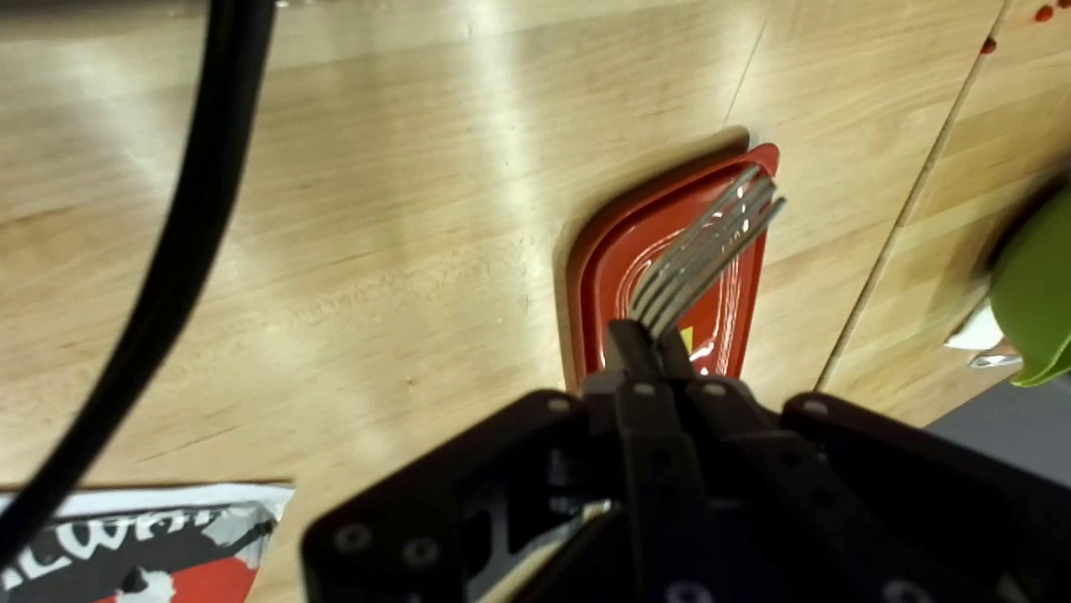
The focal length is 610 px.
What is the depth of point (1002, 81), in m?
0.377
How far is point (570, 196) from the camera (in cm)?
25.7
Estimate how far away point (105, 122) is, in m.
0.161
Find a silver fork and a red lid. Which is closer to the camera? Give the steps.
Silver fork: at (734, 220), depth ≈ 15.9 cm
Red lid: at (633, 229), depth ≈ 26.7 cm
Compare the depths: 15.9 < 26.7
Answer: silver fork
